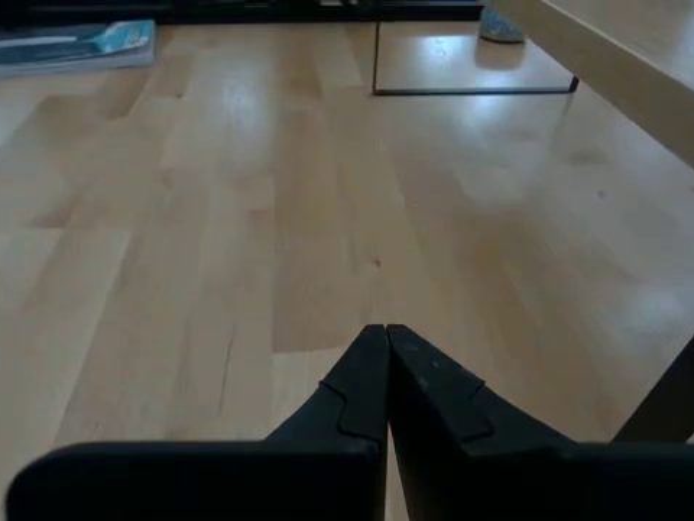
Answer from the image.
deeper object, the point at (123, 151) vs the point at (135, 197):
The point at (123, 151)
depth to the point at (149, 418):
193 mm
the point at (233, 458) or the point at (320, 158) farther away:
The point at (320, 158)
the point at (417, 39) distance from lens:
590 mm
